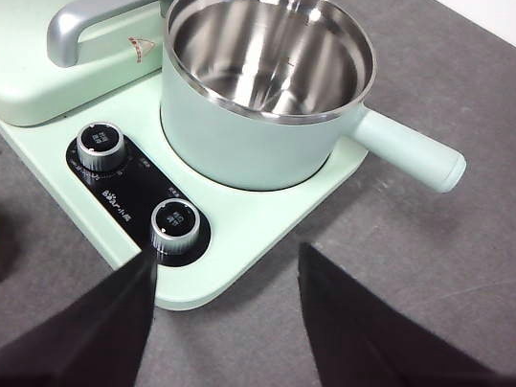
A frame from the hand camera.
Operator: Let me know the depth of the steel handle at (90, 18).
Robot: About 31.8 cm.
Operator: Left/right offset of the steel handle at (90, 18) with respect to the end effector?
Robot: 10.1 cm to the left.
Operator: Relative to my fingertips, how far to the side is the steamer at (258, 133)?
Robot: 2.0 cm to the right.
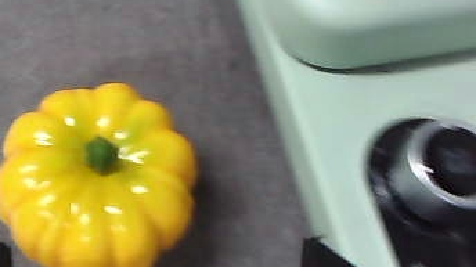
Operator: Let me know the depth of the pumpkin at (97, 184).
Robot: About 23.5 cm.
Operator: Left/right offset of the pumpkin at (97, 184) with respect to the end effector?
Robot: 2.2 cm to the left.
